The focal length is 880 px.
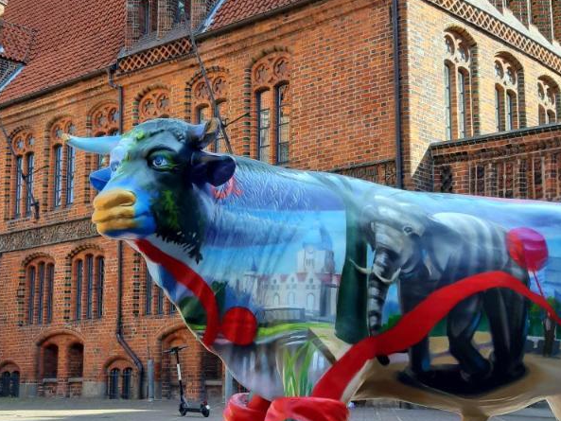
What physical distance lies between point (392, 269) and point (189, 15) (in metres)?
20.1

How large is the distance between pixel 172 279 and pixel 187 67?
752 inches

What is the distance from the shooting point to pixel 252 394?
4161 mm

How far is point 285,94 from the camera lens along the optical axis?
66.6 ft

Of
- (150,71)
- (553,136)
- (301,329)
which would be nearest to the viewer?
(301,329)

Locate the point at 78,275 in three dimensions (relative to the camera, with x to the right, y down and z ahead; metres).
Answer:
(-5.63, 1.82, 24.22)

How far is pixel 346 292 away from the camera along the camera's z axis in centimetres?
361

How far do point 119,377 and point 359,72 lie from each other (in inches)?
393

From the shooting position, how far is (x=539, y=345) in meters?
3.79

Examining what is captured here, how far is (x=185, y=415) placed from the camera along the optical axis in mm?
16272

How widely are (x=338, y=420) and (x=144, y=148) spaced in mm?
1370

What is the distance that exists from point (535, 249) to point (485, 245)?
236mm

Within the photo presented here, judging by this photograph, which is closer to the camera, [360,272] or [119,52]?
[360,272]

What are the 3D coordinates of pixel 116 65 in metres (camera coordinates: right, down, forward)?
(-4.50, -3.98, 23.95)

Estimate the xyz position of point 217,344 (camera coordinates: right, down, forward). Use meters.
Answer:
(-0.27, 0.57, 3.74)

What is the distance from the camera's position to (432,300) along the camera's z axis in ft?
12.1

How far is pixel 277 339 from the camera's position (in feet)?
11.8

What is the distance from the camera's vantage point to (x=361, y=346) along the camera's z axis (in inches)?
141

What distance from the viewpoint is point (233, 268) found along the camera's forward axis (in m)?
3.74

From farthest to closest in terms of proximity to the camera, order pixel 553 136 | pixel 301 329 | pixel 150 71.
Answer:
1. pixel 150 71
2. pixel 553 136
3. pixel 301 329

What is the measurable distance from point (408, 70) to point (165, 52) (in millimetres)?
7548

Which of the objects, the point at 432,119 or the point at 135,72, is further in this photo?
the point at 135,72
